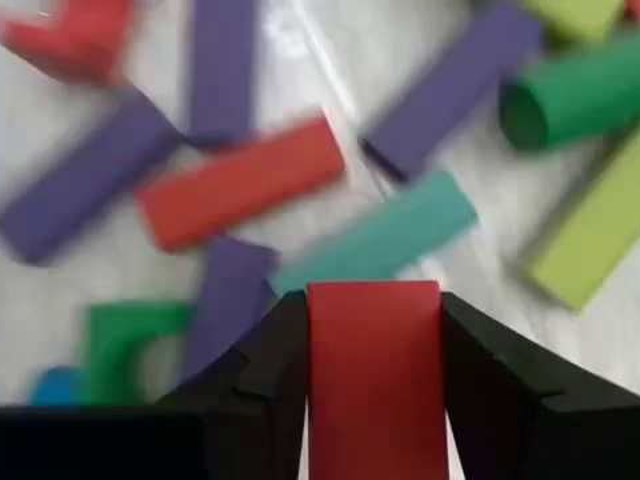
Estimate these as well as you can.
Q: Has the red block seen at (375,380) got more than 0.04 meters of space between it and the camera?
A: Yes
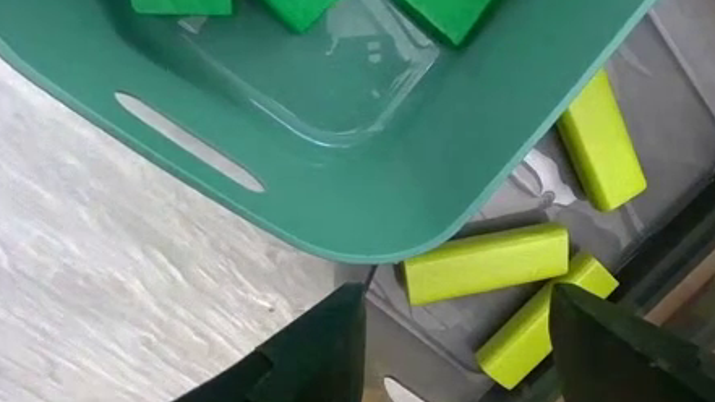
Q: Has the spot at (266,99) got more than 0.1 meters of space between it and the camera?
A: Yes
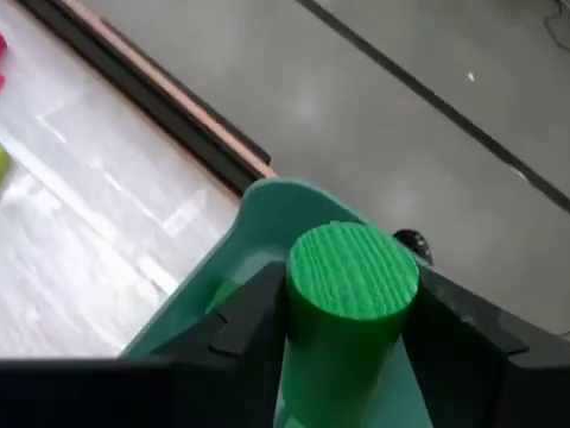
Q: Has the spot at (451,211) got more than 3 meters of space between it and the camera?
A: No
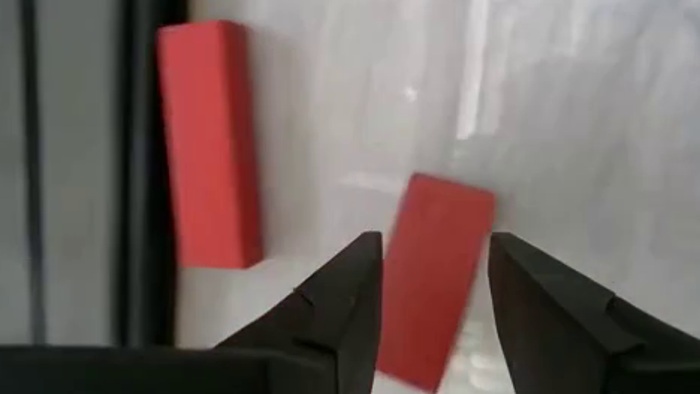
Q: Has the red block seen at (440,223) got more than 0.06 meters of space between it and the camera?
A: Yes
